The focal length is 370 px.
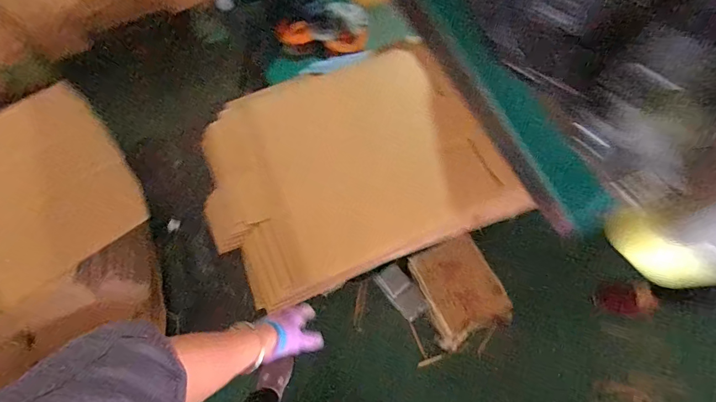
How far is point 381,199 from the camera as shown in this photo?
35.50 inches

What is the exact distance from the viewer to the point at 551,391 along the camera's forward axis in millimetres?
1083

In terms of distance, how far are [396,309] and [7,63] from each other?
166.7 centimetres

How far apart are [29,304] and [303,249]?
0.564 m

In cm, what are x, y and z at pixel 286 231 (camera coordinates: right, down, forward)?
(-16.3, 6.8, 85.1)

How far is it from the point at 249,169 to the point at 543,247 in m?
0.904

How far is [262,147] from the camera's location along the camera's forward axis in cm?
89.6

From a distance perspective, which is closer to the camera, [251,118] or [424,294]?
[251,118]

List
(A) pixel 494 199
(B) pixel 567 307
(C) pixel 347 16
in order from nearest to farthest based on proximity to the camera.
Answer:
1. (A) pixel 494 199
2. (B) pixel 567 307
3. (C) pixel 347 16

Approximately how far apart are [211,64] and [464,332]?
58.19 inches

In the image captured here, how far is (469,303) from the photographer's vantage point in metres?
1.145

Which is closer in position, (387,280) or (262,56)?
(387,280)

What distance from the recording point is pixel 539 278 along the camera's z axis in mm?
1167

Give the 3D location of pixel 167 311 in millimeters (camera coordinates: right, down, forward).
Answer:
(-584, 337, 1146)

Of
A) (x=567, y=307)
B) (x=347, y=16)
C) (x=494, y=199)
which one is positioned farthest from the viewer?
(x=347, y=16)

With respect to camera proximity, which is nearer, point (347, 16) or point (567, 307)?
point (567, 307)

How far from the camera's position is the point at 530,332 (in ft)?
3.800

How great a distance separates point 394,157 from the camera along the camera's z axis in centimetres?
92.8

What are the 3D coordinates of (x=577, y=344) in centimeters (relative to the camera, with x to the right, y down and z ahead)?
(63.0, 41.2, 107.7)

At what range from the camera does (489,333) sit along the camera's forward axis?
1.189 m

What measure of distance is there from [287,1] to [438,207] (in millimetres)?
1128

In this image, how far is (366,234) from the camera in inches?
34.44

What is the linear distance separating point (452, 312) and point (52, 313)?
1.010 m
